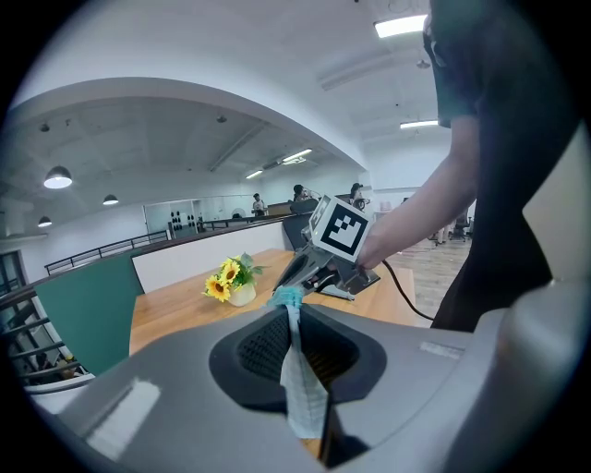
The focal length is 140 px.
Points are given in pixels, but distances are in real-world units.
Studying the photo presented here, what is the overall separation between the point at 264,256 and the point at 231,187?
5.359 metres

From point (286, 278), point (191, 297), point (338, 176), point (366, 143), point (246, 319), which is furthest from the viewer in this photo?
point (338, 176)

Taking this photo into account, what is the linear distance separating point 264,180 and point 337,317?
592.7 cm

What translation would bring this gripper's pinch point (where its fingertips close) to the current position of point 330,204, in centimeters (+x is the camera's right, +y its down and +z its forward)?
(3.4, -9.2, 5.6)

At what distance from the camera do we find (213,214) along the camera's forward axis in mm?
5024

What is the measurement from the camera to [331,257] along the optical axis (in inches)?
6.78

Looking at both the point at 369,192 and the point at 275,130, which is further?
the point at 369,192

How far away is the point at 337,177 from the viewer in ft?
14.822

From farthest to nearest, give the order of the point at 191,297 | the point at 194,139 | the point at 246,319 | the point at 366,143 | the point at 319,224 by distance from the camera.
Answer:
the point at 366,143 → the point at 194,139 → the point at 191,297 → the point at 319,224 → the point at 246,319

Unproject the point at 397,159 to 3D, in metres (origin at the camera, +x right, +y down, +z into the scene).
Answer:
(3.004, -2.265, 3.286)

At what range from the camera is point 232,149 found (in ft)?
11.685

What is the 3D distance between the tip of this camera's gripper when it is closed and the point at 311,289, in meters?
0.096

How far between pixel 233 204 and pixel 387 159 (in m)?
5.727

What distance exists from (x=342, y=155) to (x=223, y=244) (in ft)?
10.308

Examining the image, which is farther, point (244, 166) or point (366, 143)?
point (244, 166)

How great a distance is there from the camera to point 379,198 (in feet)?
12.783

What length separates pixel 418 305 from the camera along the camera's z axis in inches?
44.39

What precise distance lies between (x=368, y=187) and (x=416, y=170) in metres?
1.535

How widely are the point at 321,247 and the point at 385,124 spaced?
451.5 cm

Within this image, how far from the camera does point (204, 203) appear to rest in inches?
189.79

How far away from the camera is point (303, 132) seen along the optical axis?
1.811 metres

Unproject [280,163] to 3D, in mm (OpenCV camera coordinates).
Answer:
(-558, -2585, 4670)

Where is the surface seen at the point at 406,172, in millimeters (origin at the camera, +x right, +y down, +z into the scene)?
(3255, -1870, 3256)

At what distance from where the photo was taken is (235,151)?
12.552 feet

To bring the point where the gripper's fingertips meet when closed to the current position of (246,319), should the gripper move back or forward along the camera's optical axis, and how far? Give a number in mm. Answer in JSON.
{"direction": "back", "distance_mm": 32}

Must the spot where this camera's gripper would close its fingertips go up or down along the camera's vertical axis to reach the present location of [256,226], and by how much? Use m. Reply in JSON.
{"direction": "up", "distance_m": 0.123}

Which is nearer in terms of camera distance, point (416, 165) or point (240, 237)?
point (240, 237)
